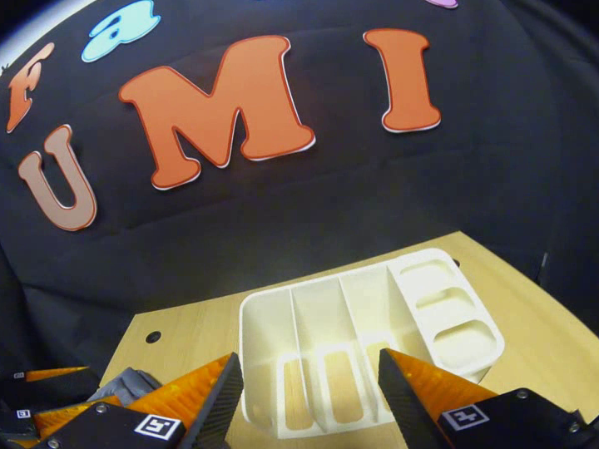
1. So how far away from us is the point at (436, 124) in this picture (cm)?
49.9 centimeters or so.
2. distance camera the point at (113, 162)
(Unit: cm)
44.7 centimeters from the camera.
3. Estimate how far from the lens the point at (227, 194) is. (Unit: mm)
About 524 millimeters.
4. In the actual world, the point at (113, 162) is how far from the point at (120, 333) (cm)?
~57.2 centimeters
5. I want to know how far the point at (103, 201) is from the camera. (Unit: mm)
Looks like 483 millimeters.
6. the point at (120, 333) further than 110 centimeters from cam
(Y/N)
N
